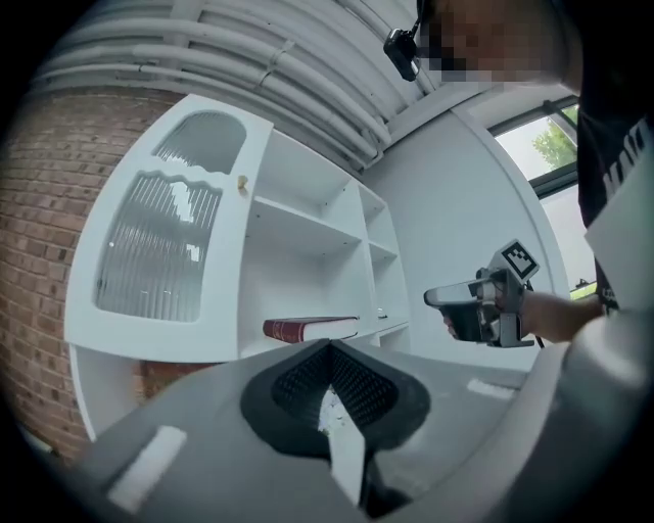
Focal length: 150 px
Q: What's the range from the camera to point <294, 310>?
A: Point <294, 310> sits about 541mm away.
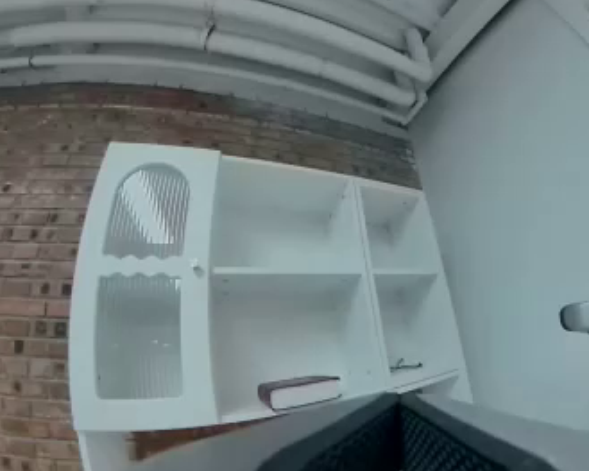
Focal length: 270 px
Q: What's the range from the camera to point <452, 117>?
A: Point <452, 117> sits about 1122mm away.
